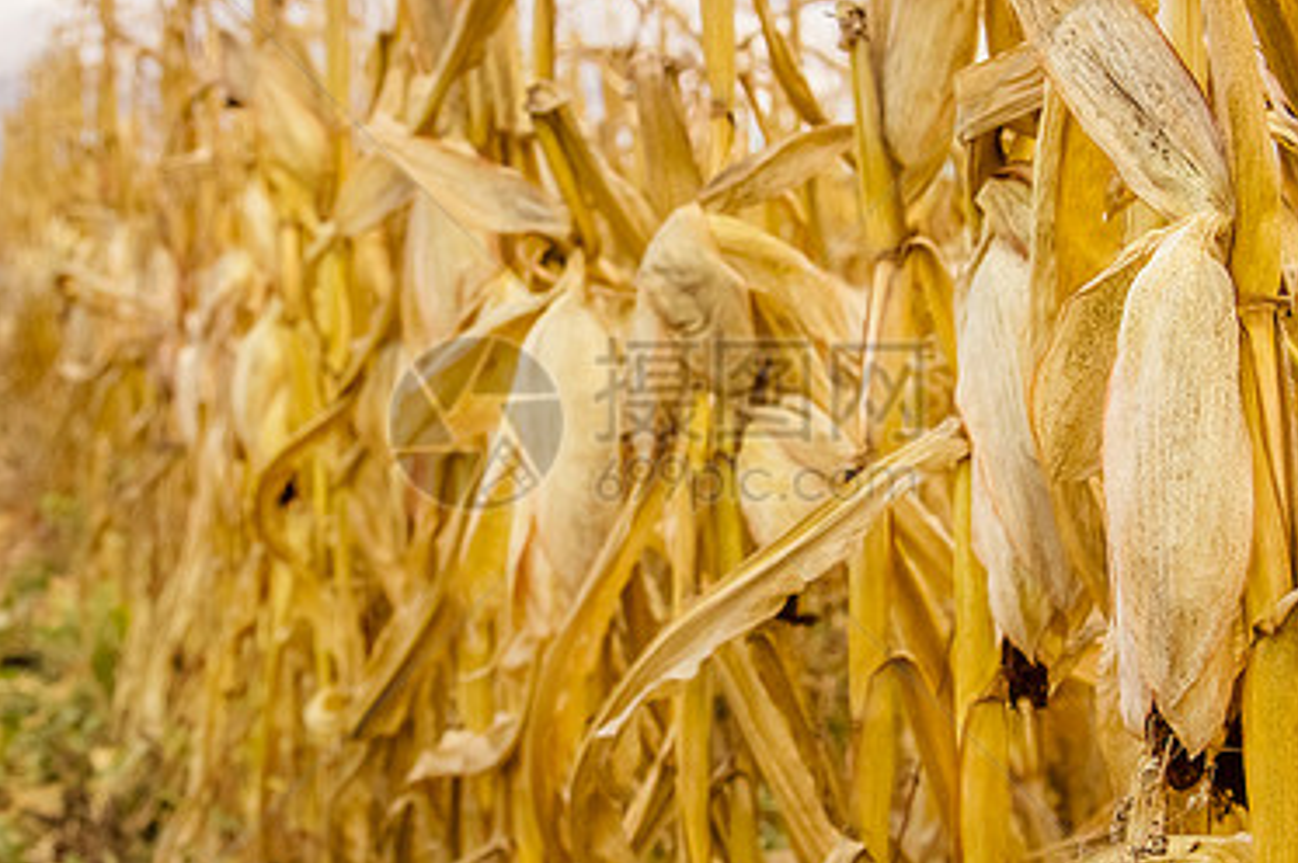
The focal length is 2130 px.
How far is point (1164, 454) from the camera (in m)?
0.87
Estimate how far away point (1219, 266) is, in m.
0.87
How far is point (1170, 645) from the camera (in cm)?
87.9
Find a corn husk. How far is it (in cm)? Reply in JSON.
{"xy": [1174, 492], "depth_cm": 86.6}
